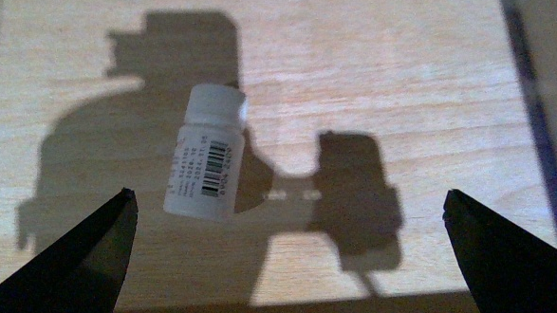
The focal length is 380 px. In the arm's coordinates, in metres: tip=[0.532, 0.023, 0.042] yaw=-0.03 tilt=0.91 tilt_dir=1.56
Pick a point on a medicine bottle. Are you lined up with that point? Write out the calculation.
Medicine bottle: pixel (205, 152)
Where the gripper would land, going straight down: (276, 232)
Error right in the image ≈ -0.030 m
Error up in the image ≈ 0.028 m
Image right, in the arm's axes = (cos(yaw), sin(yaw)) = (cos(-0.03), sin(-0.03)) = (1.000, -0.030)
Image up, in the arm's axes = (-sin(yaw), cos(yaw)) = (0.030, 1.000)
Move = error right × image right + error up × image up = -0.030 × (1.000, -0.030) + 0.028 × (0.030, 1.000) = (-0.029, 0.029) m
New position = tip + move = (0.532, 0.023) + (-0.029, 0.029) = (0.503, 0.052) m
Distance to move = √((-0.029)² + 0.029²) = 0.041 m
Lined up (within 0.02 m)? 0.041 ≥ 0.02, so no
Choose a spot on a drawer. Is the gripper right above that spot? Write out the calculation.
Drawer: pixel (409, 59)
Where the gripper would land, going straight down: (276, 232)
Error right in the image ≈ 0.069 m
Error up in the image ≈ 0.088 m
Image right, in the arm's axes = (cos(yaw), sin(yaw)) = (cos(-0.03), sin(-0.03)) = (1.000, -0.030)
Image up, in the arm's axes = (-sin(yaw), cos(yaw)) = (0.030, 1.000)
Move = error right × image right + error up × image up = 0.069 × (1.000, -0.030) + 0.088 × (0.030, 1.000) = (0.072, 0.086) m
New position = tip + move = (0.532, 0.023) + (0.072, 0.086) = (0.604, 0.109) m
Distance to move = √(0.072² + 0.086²) = 0.112 m
Lined up (within 0.02 m)? 0.112 ≥ 0.02, so no
